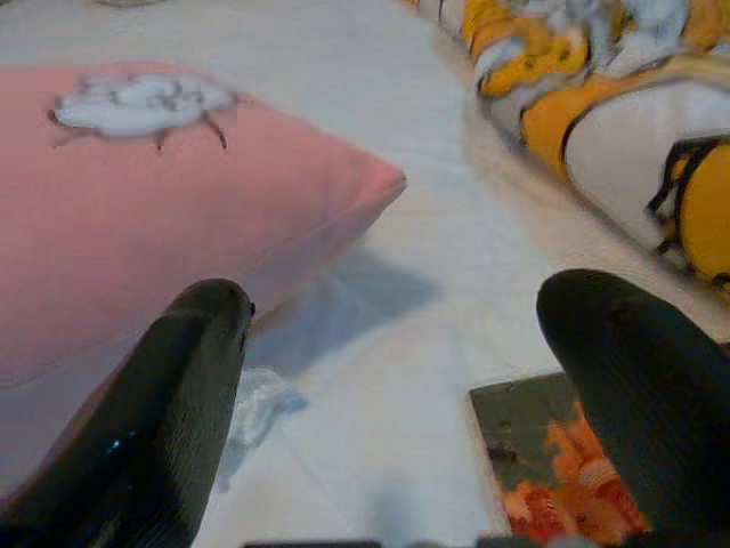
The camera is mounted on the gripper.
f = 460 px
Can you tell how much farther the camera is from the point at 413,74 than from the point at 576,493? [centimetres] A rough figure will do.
34
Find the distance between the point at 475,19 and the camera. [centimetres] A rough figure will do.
52
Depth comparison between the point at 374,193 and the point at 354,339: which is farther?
point at 354,339
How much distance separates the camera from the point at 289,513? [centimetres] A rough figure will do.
20
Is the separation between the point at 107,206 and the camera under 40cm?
yes
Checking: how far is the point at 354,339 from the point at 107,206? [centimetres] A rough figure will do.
14
